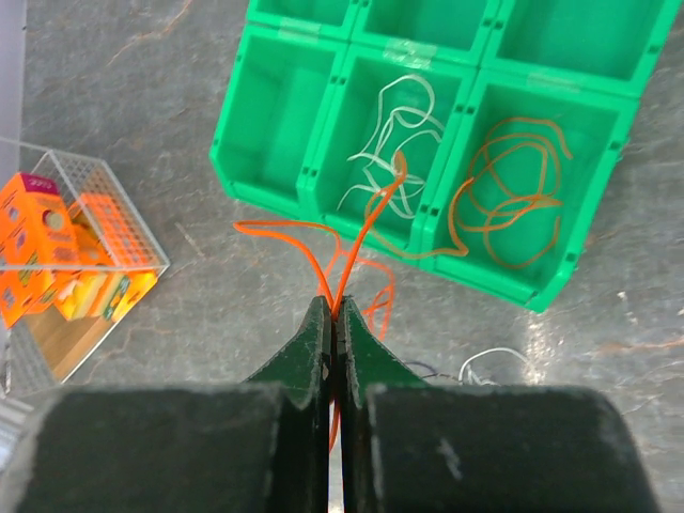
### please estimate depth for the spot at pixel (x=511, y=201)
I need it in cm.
40.5 centimeters

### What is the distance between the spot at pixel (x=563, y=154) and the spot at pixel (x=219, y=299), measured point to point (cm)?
42.5 centimeters

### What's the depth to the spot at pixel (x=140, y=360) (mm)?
598 millimeters

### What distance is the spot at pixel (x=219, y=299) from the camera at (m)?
0.543 meters

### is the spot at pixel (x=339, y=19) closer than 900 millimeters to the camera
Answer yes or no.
yes

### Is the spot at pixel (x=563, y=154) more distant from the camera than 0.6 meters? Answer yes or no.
no

